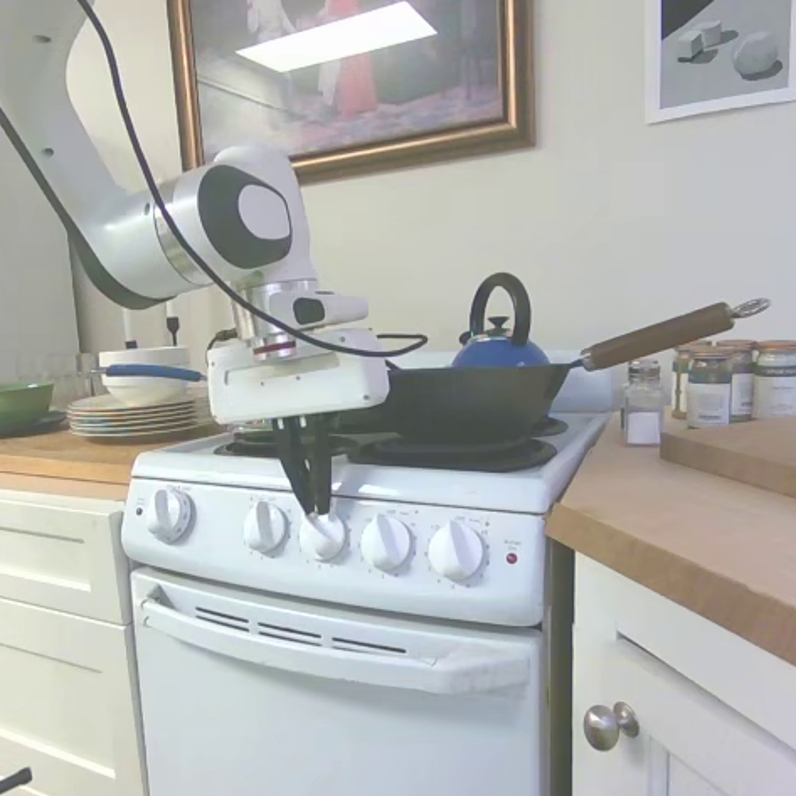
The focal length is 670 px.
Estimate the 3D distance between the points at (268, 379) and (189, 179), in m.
0.202
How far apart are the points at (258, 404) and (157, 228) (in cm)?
20.0
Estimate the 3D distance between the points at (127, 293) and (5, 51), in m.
0.199
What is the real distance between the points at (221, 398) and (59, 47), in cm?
33.6
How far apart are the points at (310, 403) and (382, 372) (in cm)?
7.4
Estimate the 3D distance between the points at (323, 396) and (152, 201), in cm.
22.2
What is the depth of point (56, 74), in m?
0.501
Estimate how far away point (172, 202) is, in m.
0.528
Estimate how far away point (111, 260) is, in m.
0.564
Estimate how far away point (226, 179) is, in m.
0.526
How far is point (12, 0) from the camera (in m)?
0.418
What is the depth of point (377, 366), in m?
0.602
